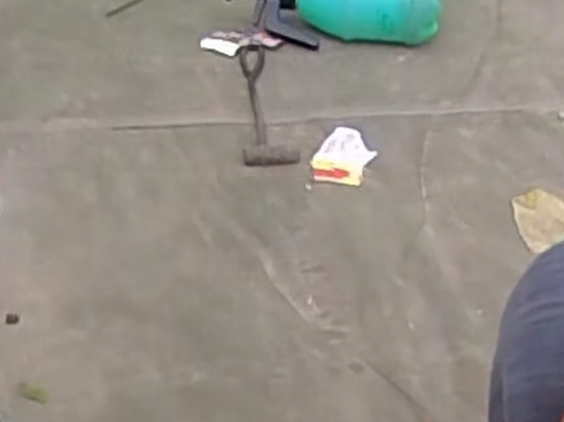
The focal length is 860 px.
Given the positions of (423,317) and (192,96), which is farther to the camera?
(192,96)

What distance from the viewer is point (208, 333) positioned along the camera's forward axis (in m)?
0.935

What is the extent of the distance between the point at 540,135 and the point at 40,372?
74.2 centimetres

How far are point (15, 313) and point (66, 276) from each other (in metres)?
0.077

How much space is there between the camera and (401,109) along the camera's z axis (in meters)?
1.260

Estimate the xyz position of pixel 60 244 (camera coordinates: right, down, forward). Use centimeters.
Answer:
(-26.7, 4.1, 103.0)

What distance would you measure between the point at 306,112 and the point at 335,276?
1.081ft

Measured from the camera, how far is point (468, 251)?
104.1 cm

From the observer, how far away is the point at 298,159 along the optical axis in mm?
1161

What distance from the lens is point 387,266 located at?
1018mm

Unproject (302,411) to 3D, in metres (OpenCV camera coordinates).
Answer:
(0.021, 0.200, 0.854)

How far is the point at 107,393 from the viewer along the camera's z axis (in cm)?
86.0

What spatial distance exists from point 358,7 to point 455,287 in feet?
1.663

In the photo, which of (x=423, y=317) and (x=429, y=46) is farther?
(x=429, y=46)

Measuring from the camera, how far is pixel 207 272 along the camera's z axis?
1.025m

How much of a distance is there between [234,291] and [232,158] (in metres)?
0.241

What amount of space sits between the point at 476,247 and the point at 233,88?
0.440 metres

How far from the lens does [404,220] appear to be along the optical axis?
1.076m

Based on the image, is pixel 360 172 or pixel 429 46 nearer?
pixel 360 172

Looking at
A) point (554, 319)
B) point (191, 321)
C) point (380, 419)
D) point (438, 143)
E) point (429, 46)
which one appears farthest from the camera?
point (429, 46)

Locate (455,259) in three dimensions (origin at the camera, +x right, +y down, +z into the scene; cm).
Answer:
(20.8, 5.9, 103.3)

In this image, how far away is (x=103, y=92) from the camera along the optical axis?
1268mm

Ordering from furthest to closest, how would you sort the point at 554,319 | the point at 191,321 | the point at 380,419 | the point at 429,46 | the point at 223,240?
the point at 429,46, the point at 223,240, the point at 191,321, the point at 380,419, the point at 554,319
